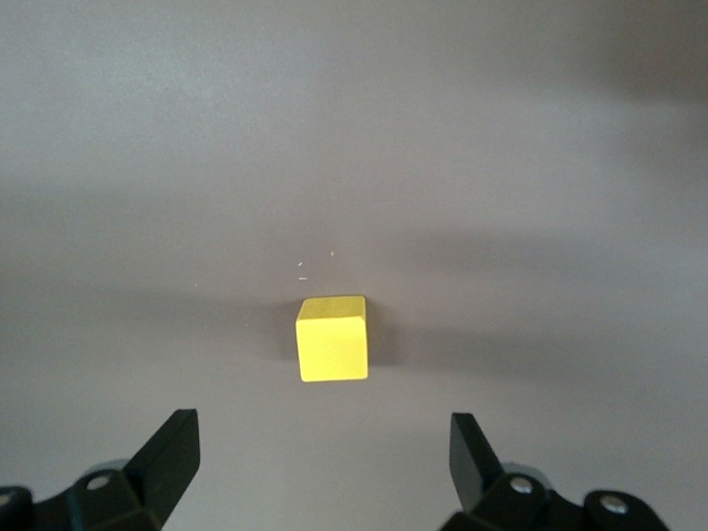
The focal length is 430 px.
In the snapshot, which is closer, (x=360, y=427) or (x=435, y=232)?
(x=435, y=232)

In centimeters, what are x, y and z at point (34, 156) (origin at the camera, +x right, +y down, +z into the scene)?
(-24.7, -8.5, 32.5)

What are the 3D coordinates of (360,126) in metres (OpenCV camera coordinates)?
(0.002, -0.103, 0.312)

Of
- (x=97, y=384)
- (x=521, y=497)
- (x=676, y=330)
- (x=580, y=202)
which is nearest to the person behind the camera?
(x=521, y=497)

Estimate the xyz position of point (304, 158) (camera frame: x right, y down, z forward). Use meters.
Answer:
(-0.039, -0.081, 0.319)

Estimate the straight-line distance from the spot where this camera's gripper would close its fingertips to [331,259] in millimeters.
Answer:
188

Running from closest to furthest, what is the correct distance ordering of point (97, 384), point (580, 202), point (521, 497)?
point (521, 497) → point (580, 202) → point (97, 384)

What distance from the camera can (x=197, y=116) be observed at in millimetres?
313

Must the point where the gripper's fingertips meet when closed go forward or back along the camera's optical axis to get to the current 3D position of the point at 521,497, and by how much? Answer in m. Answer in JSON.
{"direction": "back", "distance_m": 0.064}

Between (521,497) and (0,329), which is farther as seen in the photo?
(0,329)

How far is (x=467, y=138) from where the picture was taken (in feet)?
1.024

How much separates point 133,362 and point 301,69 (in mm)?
280

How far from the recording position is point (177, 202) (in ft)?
1.086

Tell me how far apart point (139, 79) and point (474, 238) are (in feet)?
0.899

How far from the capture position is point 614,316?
345mm

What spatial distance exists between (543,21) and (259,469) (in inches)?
16.96

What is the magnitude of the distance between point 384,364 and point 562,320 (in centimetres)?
15.0

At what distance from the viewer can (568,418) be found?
371mm

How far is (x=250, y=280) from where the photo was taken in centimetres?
34.6

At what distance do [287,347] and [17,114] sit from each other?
270 millimetres

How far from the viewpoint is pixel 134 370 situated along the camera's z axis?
371mm

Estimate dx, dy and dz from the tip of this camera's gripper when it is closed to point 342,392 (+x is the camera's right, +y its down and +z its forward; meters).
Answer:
(-0.002, 0.049, 0.207)

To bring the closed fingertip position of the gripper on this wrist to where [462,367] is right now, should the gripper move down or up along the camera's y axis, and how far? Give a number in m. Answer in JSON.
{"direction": "down", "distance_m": 0.025}

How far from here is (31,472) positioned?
0.404 m

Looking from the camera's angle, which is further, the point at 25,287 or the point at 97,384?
the point at 97,384

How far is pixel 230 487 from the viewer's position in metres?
0.402

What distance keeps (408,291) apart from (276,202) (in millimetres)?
125
